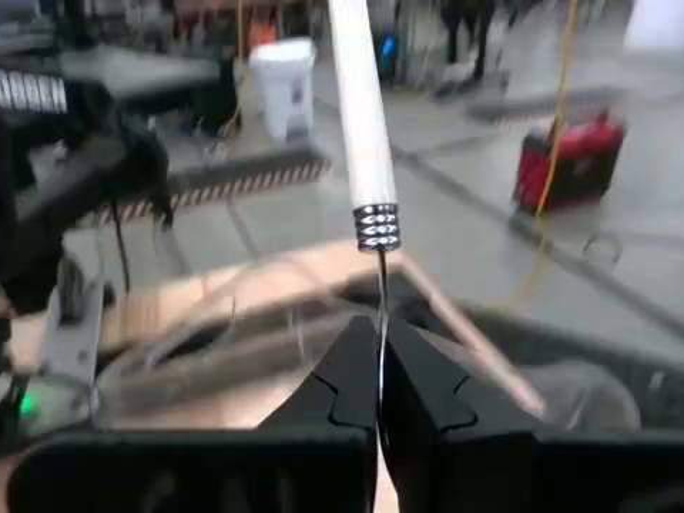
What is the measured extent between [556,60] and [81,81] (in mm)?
5415

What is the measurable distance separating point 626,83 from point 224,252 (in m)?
4.087

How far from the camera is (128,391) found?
1.226 feet

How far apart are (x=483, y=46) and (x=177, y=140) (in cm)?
275.0

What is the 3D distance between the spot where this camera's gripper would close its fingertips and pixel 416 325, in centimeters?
32.8

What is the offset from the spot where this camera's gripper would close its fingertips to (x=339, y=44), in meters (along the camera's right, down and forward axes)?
(-0.008, -0.070, 0.001)

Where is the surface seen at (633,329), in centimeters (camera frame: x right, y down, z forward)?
(105.1, 26.5, 168.0)

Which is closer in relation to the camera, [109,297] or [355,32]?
[355,32]

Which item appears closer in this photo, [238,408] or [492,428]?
[492,428]

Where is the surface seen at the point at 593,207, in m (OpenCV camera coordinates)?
(1.311, -0.256, 2.430)

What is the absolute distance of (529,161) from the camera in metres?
2.272

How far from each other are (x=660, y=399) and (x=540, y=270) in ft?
4.567

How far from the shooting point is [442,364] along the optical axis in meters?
0.079

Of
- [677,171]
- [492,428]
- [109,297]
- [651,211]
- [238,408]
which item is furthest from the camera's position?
[677,171]

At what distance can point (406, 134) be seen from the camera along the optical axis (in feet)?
10.816

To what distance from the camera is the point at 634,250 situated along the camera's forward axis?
2.098 meters

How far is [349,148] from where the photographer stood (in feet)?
0.360

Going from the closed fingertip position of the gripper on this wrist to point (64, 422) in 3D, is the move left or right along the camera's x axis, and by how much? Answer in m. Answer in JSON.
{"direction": "left", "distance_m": 0.220}

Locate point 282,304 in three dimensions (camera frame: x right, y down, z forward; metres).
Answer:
(-0.059, 0.047, 0.457)

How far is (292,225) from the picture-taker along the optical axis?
90.10 inches

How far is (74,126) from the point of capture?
1.283 ft

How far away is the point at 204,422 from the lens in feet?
1.174

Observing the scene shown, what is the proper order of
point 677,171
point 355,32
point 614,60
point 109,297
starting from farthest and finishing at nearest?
point 614,60, point 677,171, point 109,297, point 355,32

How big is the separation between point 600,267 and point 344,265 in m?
1.851

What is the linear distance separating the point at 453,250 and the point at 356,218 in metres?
2.102

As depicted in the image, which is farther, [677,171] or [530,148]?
[677,171]

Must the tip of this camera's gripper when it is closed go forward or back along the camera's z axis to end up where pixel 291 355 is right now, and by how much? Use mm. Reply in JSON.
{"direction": "forward", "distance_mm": 303}
